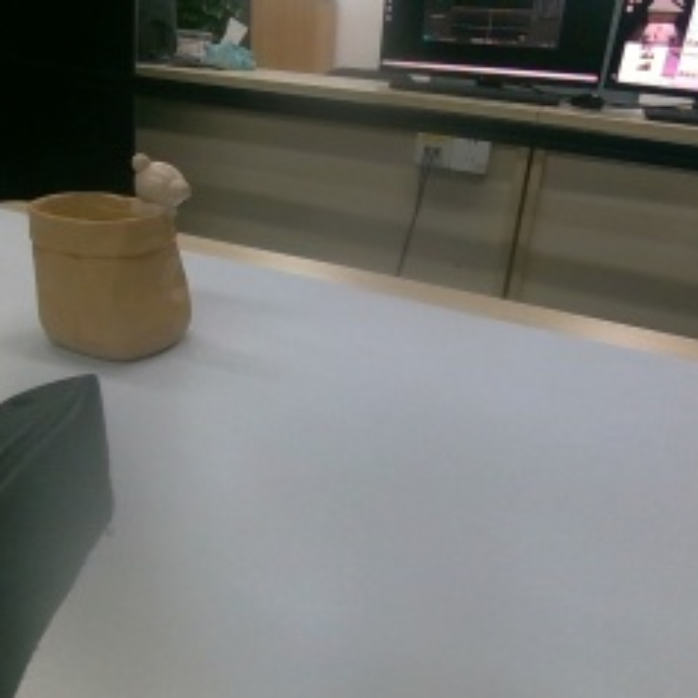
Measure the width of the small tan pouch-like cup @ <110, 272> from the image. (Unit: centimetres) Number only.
7.7
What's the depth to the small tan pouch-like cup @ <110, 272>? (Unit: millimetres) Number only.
328
